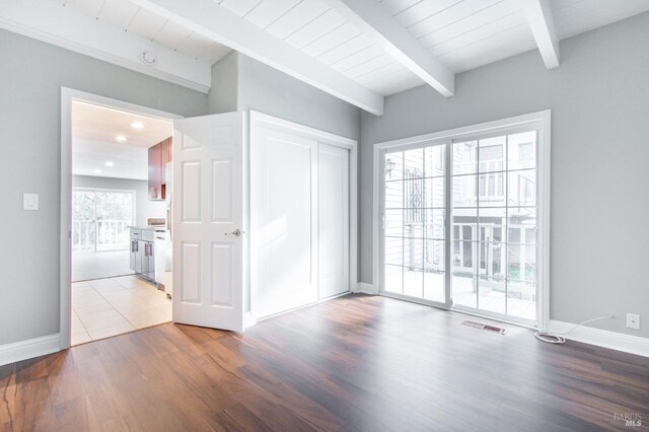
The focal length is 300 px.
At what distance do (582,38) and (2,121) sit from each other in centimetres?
476

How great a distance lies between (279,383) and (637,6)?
3876mm

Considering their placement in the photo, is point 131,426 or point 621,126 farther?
point 621,126

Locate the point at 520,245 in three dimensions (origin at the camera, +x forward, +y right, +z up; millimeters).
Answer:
(3076, 1991, -304)

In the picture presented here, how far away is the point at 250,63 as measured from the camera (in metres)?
3.07

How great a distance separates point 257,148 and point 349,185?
1578 millimetres

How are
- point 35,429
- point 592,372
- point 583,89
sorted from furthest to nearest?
1. point 583,89
2. point 592,372
3. point 35,429

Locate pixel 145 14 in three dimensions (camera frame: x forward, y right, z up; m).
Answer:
(2.50, -1.48, 1.66)

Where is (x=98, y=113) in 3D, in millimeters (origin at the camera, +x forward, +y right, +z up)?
(3953, -2943, 1342)

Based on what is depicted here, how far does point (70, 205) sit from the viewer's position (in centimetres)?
255

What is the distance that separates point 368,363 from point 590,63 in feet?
10.4

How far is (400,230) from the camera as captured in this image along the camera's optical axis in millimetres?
4035

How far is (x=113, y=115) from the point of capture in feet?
13.1

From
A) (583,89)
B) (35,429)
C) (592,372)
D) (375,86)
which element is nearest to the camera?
(35,429)

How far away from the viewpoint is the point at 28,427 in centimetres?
160

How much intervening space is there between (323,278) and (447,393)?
2262 mm

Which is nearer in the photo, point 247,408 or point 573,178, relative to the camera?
point 247,408

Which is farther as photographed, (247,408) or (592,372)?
(592,372)

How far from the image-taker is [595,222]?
261cm

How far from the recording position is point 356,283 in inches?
172

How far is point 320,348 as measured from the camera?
2.56 meters

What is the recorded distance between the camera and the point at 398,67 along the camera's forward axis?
3.31m

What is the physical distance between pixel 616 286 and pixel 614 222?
0.53 metres
